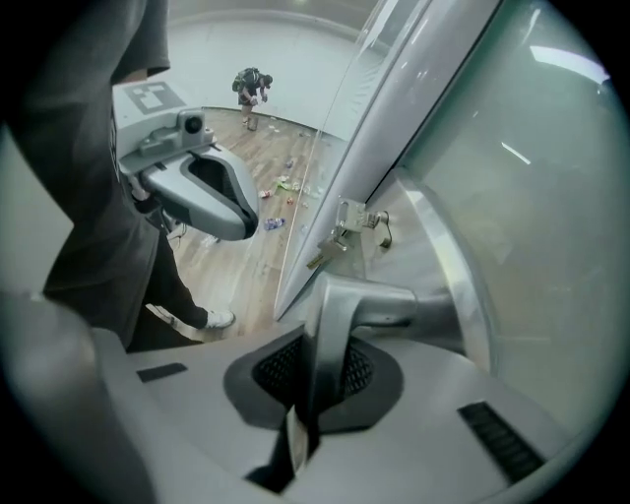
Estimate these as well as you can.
Looking through the camera, the spot at (410, 158) is about five inches away.
The estimated depth of the spot at (375, 159) from the camera is six inches.
The real-world distance between the spot at (382, 134) and the spot at (216, 166) is approximately seven inches.
Relative to the camera, the spot at (216, 166) sits at a depth of five inches.
Of the spot at (396, 137) and the spot at (395, 164), the more distant from the viewpoint is the spot at (395, 164).
The distance between the lens and the spot at (376, 129) is five inches.
The direct distance between the spot at (395, 164) and the spot at (375, 159) works out to one inch.
distance from the spot at (396, 137) to the spot at (410, 158) is roughly one inch
